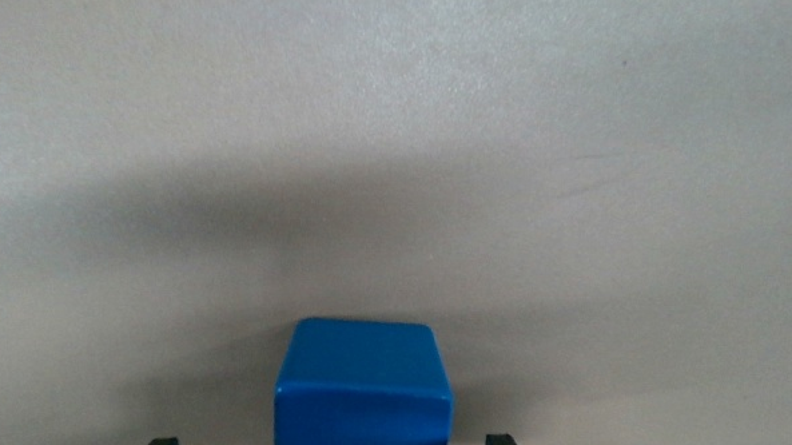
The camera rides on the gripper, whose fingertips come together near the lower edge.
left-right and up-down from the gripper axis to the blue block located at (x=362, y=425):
0.4 inches right and 0.6 inches up
